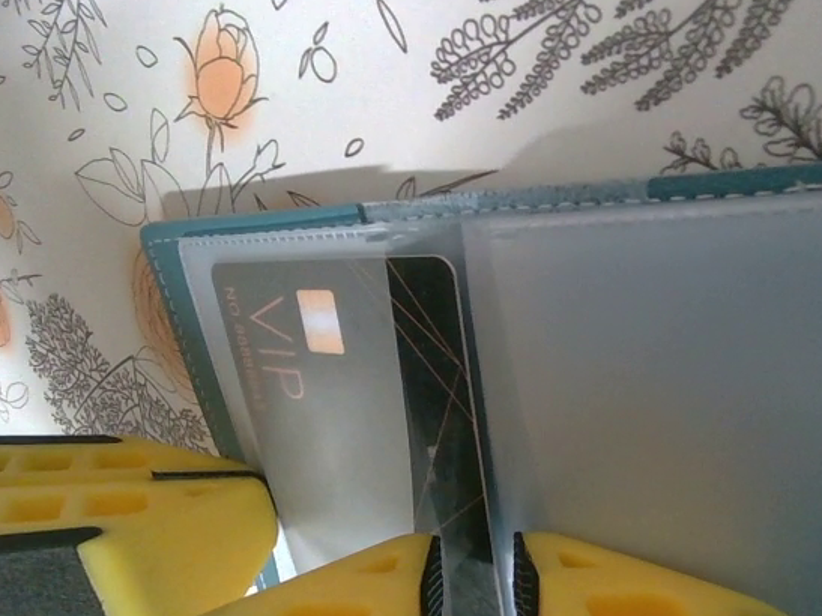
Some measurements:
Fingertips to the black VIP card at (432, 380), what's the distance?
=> The gap is 1.2 in.
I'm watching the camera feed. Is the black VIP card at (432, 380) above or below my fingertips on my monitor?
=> In the photo, the black VIP card at (432, 380) is above the fingertips.
